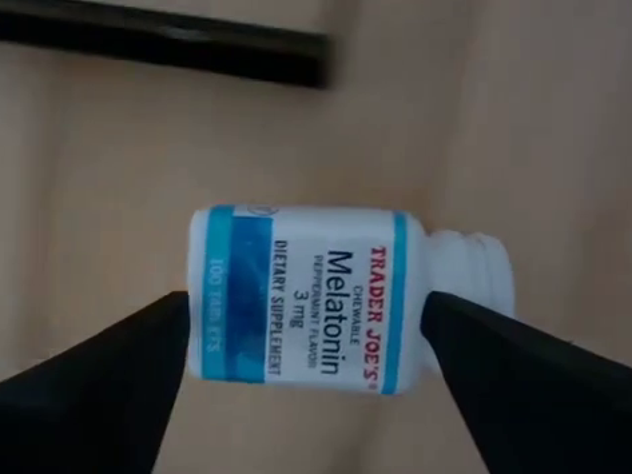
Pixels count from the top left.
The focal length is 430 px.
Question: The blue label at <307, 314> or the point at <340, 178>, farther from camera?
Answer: the point at <340, 178>

